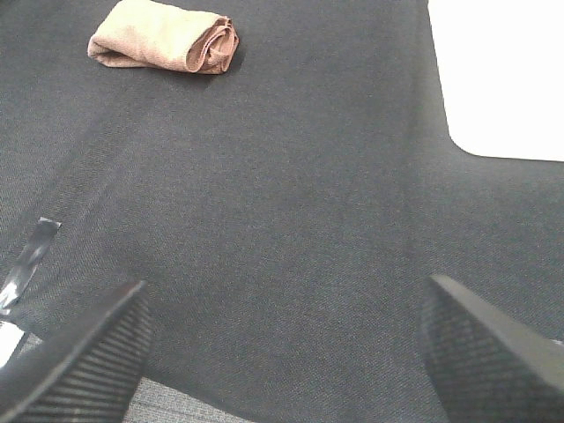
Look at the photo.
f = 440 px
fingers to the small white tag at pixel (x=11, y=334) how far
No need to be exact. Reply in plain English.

The gap from the gripper tips to the small white tag at pixel (x=11, y=334) is around 33 centimetres.

